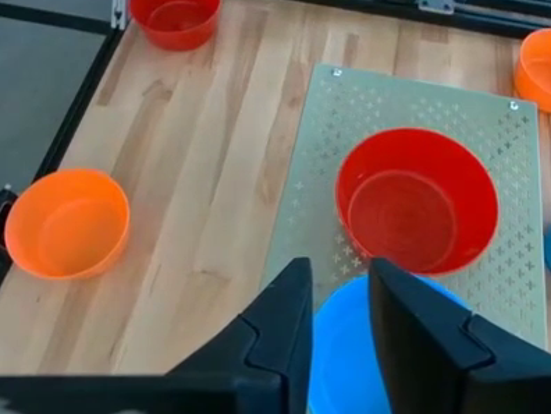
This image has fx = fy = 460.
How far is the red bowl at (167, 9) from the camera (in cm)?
60.0
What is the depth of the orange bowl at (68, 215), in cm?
47.7
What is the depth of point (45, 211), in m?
0.48
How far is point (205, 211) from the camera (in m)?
0.51
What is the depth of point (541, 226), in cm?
52.4
